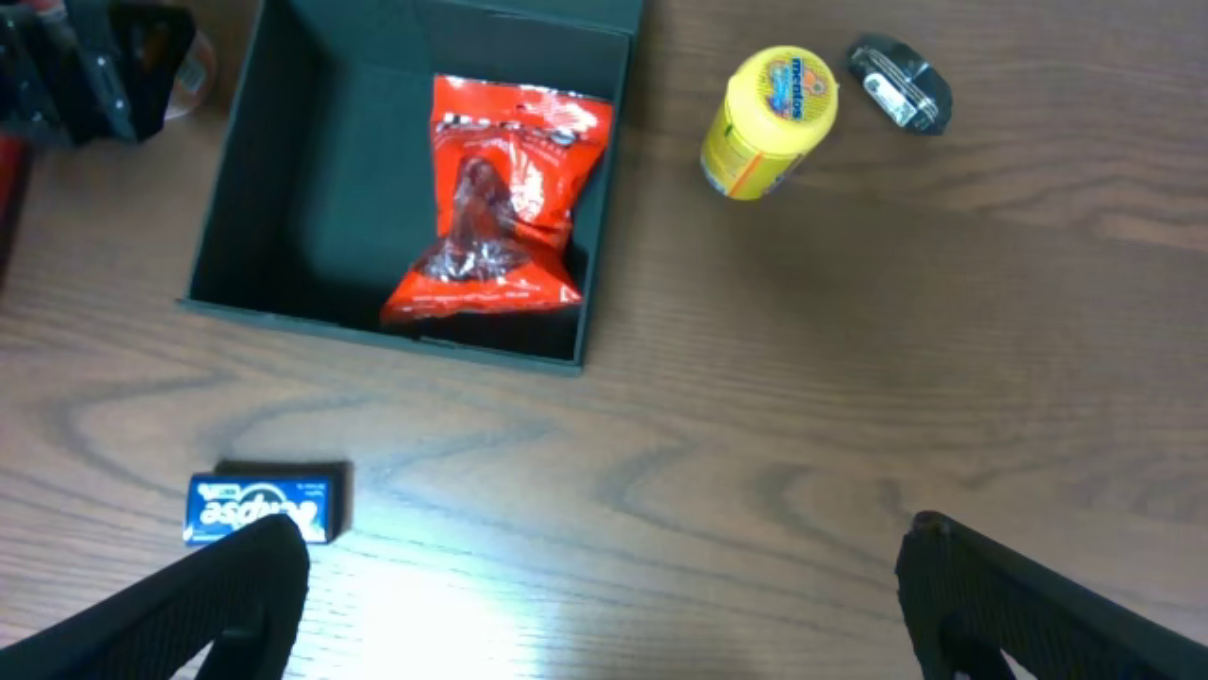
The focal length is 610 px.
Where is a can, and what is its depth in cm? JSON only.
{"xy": [774, 121], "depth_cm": 30.7}
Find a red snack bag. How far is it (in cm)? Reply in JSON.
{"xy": [518, 133], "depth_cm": 35.0}
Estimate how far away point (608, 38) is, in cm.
32.6
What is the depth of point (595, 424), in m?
0.37
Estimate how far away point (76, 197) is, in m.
0.38
